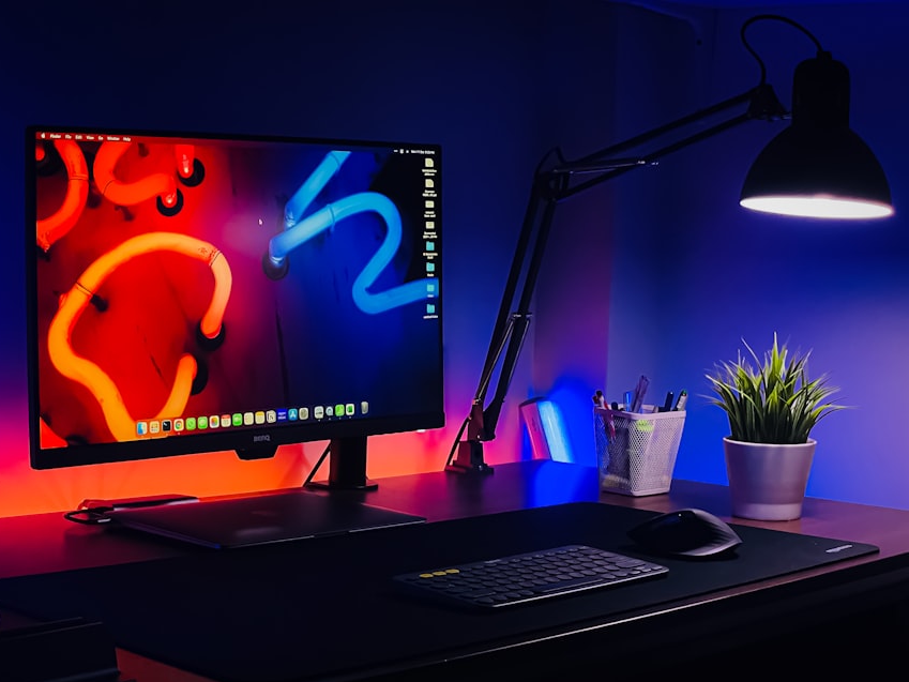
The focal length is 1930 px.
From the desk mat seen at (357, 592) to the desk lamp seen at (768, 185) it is 77 centimeters.
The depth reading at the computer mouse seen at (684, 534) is 207 centimeters.
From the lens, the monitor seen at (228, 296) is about 222 centimeters away.
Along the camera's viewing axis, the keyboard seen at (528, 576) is 191 centimeters out.
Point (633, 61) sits 279 centimeters from the camera.
